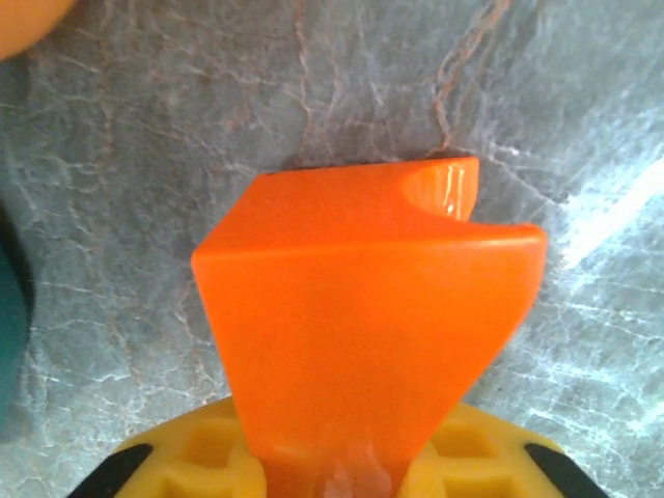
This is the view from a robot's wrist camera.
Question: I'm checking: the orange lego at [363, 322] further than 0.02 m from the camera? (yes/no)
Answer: Yes

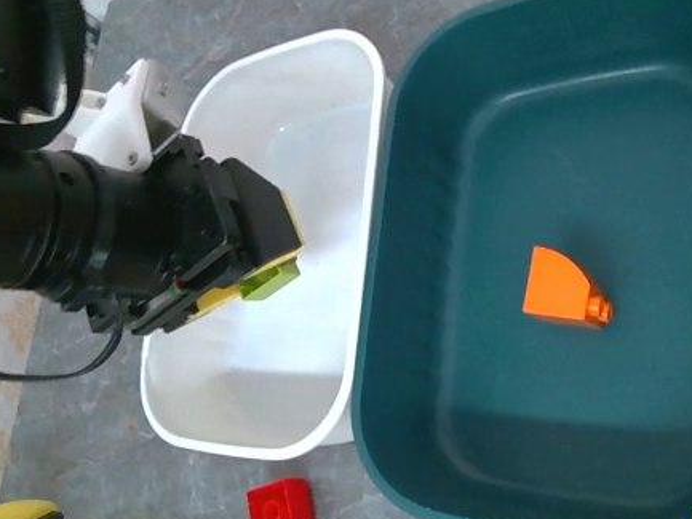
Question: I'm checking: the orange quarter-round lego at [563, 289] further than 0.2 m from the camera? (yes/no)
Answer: Yes

